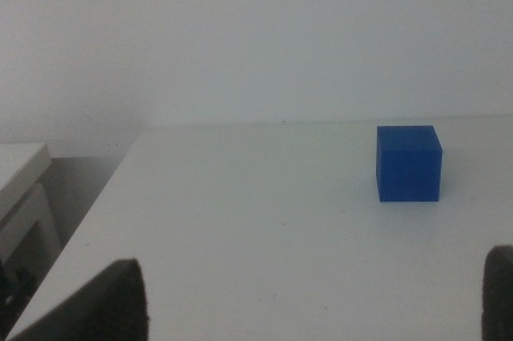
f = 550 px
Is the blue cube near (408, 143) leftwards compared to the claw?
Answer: nope
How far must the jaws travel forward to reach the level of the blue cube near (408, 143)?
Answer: roughly 340 mm
